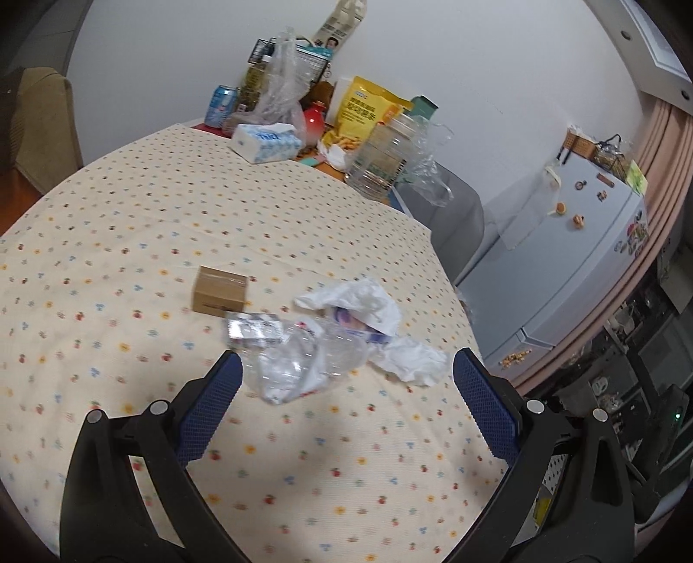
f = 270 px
farther object (pixel (332, 196) | the small cardboard box located at (219, 290)): Pixel (332, 196).
the desk located at (129, 208) distance to camera: 236 millimetres.
pixel (532, 269) camera depth: 1033 millimetres.
camera range to pixel (513, 273): 1130 millimetres.
pixel (170, 147) distance to camera: 377 millimetres.
